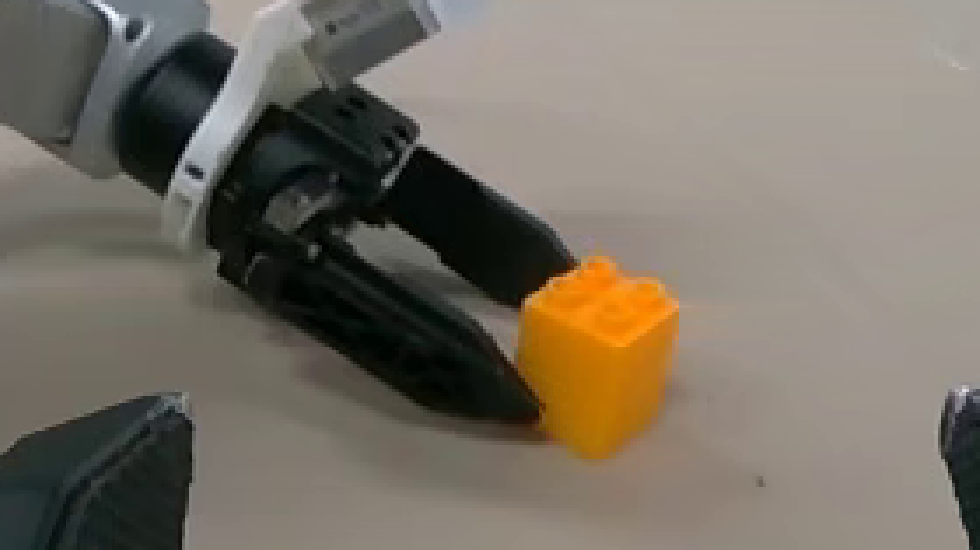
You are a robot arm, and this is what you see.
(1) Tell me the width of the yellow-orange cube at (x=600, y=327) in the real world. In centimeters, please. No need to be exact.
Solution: 4 centimeters
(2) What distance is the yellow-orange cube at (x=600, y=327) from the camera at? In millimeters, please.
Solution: 344 millimeters
